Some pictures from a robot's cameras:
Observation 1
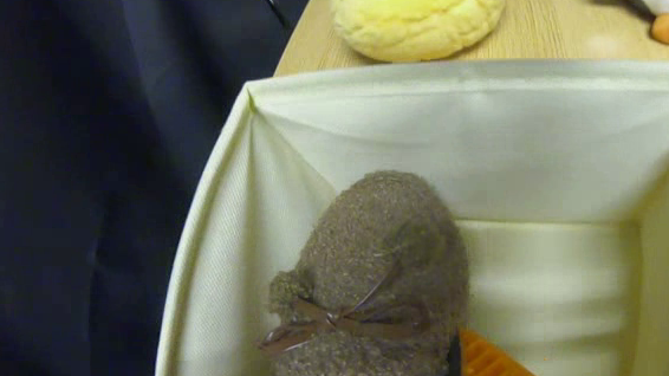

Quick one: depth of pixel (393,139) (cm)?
Close to 17.2cm.
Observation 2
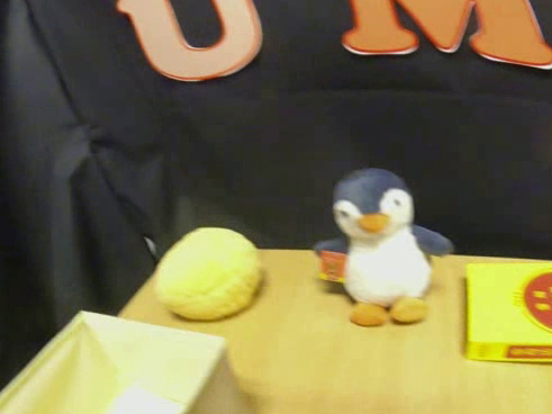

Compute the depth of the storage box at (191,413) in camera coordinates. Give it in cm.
I'd estimate 21.7cm.
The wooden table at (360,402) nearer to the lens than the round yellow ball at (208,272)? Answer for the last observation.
Yes
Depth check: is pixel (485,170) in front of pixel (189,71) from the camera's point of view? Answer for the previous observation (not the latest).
Yes
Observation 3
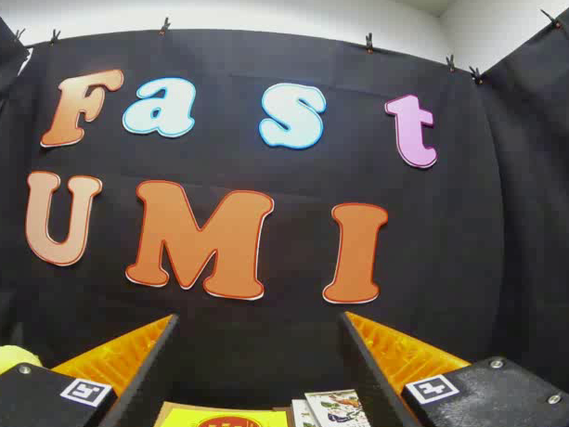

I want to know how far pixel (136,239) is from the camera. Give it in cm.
The camera is 73.6cm from pixel (136,239).
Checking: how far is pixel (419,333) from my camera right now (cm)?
Somewhere near 77.3cm.
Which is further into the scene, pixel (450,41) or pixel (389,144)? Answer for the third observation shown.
That's pixel (450,41).
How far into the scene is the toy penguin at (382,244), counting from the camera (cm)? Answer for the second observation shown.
Depth: 45.7cm.
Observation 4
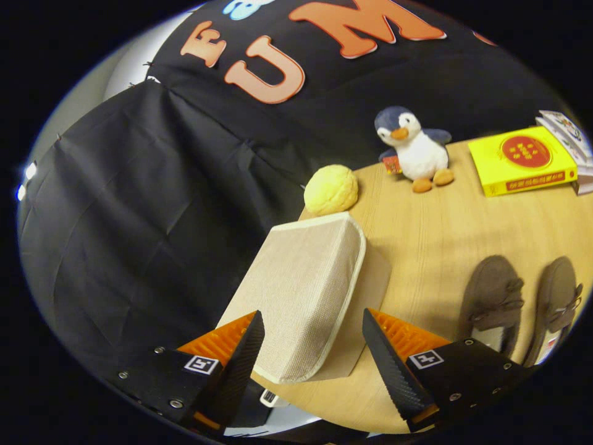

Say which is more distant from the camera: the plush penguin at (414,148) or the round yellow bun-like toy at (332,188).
The round yellow bun-like toy is deeper.
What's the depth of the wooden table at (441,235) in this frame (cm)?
Estimated at 30.5cm.
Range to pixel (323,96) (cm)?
55.6cm or so.
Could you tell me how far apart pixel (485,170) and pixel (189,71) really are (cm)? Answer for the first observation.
About 66.0cm, straight-line.
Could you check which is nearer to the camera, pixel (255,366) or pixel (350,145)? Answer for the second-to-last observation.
Pixel (255,366) is the nearer one.
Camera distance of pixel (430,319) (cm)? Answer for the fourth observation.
That's 22.3cm.
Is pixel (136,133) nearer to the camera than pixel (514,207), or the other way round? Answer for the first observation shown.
Pixel (514,207) is nearer.
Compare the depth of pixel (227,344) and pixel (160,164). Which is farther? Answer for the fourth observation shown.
Pixel (160,164) is further away.
